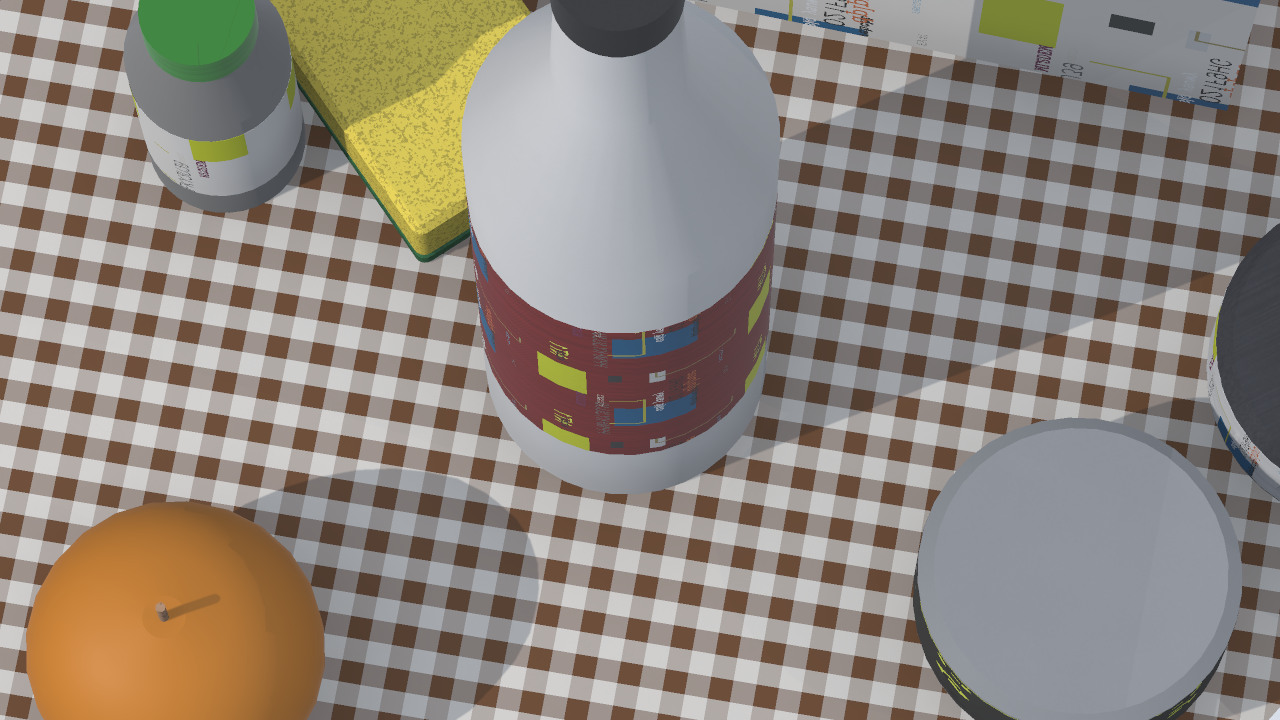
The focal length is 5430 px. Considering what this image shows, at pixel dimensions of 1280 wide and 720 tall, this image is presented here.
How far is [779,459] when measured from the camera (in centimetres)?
146.3

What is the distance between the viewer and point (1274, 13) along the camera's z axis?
149.8 cm

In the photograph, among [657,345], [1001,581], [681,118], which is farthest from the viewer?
[1001,581]

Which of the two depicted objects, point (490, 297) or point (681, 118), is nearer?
point (681, 118)

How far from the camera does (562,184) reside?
125.8cm

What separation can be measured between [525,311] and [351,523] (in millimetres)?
151

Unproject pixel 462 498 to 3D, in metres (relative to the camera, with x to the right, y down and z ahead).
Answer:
(-0.048, 0.037, 1.460)

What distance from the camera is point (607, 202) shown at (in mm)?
1258

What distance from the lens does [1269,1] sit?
1.499 meters

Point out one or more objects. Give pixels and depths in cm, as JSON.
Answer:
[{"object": "can", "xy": [1076, 577], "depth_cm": 141.7}]

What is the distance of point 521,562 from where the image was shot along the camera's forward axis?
1455 mm

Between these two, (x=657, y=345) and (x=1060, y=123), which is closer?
(x=657, y=345)

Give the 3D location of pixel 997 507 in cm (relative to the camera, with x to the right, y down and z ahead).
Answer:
(9.4, 3.9, 142.2)

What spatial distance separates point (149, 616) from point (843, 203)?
0.235 metres

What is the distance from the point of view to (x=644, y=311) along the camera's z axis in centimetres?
130.0

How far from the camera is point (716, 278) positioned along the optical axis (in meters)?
1.299

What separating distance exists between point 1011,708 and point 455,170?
8.20 inches

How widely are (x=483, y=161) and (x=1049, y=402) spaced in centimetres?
24.5
